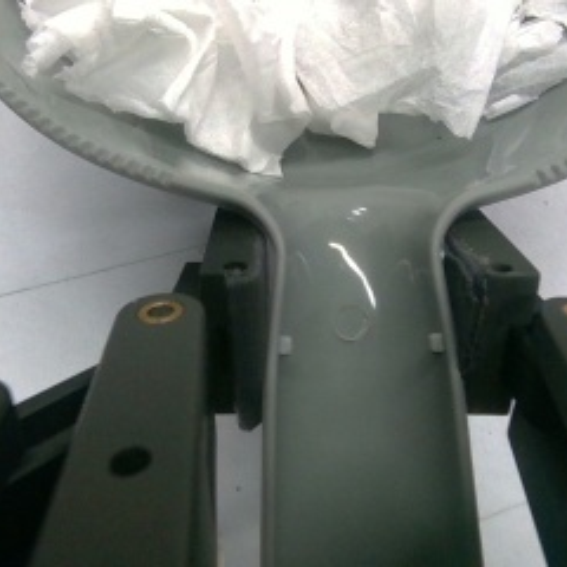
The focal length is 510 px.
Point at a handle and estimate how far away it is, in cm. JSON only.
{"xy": [357, 355], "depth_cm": 8.4}
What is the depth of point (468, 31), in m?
0.102
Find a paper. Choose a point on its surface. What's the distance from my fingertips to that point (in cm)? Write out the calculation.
Where the fingertips would meet: pixel (332, 261), depth ≈ 10.8 cm
Paper: pixel (282, 60), depth ≈ 9.6 cm
Ahead = object depth − fingertip depth = 9.6 − 10.8 = -1.2 cm
Right of the fingertips ≈ -1.0 cm
Down from the fingertips ≈ -3.7 cm
Total distance = √(ahead² + right² + down²) = √((-1.2)² + (-1.0)² + (-3.7)²) = 4.0 cm
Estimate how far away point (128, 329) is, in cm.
6.9
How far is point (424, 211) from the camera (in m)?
0.095
